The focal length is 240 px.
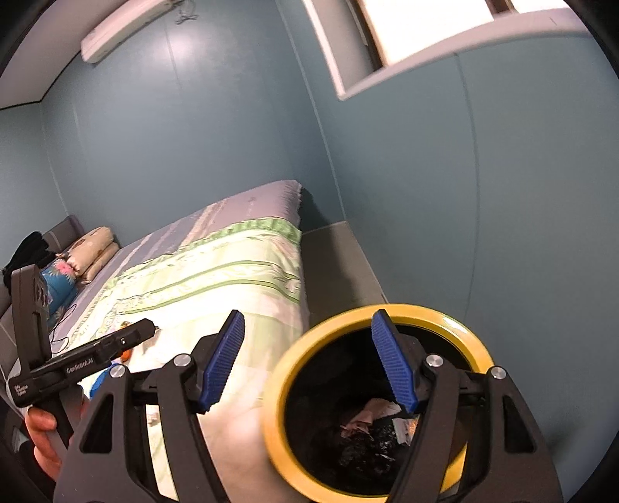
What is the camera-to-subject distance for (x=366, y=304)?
1070mm

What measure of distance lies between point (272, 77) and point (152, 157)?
1.10 metres

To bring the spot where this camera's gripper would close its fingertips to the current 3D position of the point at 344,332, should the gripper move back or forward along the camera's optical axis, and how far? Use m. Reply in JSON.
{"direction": "forward", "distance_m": 0.190}

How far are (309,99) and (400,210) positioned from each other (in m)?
1.28

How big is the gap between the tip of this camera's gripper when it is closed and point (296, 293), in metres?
0.46

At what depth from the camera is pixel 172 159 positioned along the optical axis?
1516mm

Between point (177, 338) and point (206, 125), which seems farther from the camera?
point (206, 125)

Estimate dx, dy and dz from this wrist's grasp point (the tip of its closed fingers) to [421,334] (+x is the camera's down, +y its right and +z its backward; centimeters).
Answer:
(7.8, 15.4, -15.7)

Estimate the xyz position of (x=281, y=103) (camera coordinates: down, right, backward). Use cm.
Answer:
(-101.2, -18.8, -140.3)

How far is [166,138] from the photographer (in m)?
1.43

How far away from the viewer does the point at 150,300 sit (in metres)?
0.62

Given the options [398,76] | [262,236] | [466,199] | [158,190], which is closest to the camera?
[466,199]

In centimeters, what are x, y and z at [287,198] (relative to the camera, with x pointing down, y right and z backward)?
(-28.7, -11.7, -127.5)

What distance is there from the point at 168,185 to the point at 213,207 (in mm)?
509

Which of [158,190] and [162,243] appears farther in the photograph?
[158,190]

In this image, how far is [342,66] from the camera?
26.36 inches

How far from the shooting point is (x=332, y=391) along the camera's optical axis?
1.132ft

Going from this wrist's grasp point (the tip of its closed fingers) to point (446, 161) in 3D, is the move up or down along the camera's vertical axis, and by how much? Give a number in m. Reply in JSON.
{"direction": "up", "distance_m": 0.167}

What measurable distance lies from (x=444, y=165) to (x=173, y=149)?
71.85 inches

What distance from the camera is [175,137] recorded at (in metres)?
1.43

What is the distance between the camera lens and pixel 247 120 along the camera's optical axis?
4.742ft

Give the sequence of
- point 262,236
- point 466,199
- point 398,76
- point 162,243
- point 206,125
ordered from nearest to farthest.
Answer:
1. point 466,199
2. point 398,76
3. point 262,236
4. point 162,243
5. point 206,125

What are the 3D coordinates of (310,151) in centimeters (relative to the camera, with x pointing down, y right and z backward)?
(-70.9, 0.6, -158.3)

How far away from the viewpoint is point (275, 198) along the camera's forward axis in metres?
1.24

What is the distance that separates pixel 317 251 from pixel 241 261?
1027 mm
